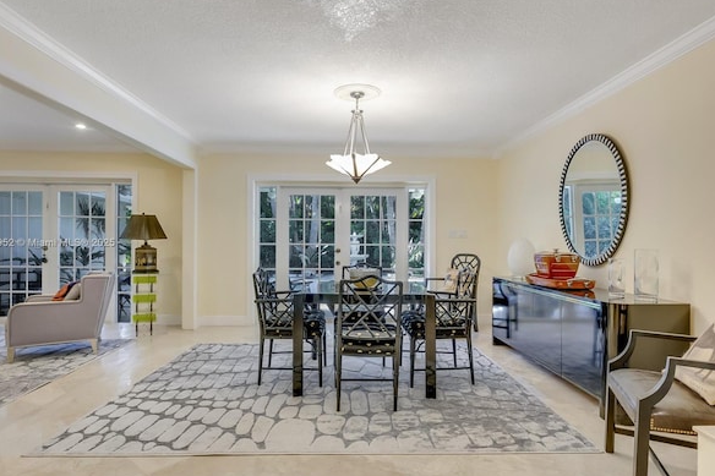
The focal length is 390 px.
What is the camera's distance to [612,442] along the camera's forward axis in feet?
6.78

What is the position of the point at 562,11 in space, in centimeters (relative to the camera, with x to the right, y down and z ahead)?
(109, -121, 214)

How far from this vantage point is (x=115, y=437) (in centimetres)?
216

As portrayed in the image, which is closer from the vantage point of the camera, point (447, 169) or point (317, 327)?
point (317, 327)

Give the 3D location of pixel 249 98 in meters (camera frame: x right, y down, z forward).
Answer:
(-0.94, -1.20, 3.40)

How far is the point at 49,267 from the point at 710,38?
22.9 feet

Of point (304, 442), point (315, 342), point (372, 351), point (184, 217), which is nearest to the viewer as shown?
point (304, 442)

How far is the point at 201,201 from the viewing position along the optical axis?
5148 millimetres

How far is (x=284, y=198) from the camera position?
17.7 feet

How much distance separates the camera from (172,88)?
3190mm

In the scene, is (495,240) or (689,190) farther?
(495,240)

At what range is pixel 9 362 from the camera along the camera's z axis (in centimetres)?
349

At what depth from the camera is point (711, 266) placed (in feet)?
7.54

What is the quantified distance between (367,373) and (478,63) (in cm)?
252

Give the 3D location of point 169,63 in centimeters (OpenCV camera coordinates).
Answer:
(-130, -121, 272)

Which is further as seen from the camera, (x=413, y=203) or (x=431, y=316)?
(x=413, y=203)

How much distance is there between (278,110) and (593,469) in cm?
350

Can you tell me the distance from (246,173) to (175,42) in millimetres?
2810

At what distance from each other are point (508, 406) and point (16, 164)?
20.8ft

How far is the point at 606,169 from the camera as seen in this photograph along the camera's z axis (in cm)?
314

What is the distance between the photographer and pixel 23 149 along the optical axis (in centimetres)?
509

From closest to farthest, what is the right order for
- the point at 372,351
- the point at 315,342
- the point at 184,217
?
the point at 372,351, the point at 315,342, the point at 184,217

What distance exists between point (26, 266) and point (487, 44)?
6.13m
